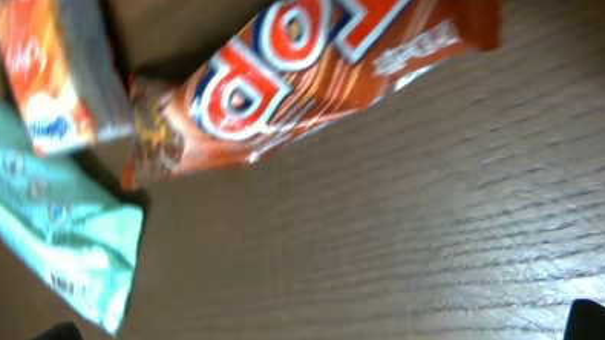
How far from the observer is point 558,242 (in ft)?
0.509

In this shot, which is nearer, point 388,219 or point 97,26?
point 388,219

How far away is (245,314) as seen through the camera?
0.766 feet

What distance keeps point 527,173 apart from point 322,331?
11.0 cm

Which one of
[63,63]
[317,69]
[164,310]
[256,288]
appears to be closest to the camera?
[317,69]

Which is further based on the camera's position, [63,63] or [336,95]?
[63,63]

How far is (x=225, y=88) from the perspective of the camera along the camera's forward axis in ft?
0.557

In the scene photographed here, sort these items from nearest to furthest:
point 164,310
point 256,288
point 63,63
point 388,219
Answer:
point 388,219, point 63,63, point 256,288, point 164,310

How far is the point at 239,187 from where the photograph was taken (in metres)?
0.213

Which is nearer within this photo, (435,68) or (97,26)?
(435,68)

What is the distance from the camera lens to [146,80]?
0.216 metres

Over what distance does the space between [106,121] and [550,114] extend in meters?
0.172

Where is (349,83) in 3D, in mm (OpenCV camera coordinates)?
(15, -27, 155)

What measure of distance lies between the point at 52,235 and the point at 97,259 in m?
0.024

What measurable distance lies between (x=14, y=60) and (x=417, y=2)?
174mm

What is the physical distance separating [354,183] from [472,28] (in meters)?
0.071

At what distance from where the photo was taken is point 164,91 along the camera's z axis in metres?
0.188

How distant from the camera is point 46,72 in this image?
207 mm

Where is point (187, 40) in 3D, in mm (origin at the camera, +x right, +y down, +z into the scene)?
(-47, -53, 205)

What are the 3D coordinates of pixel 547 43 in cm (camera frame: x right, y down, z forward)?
(7.1, -3.6, 14.1)

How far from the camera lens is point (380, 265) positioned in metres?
0.190

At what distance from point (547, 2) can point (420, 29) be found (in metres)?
0.037

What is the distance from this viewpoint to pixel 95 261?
0.251m
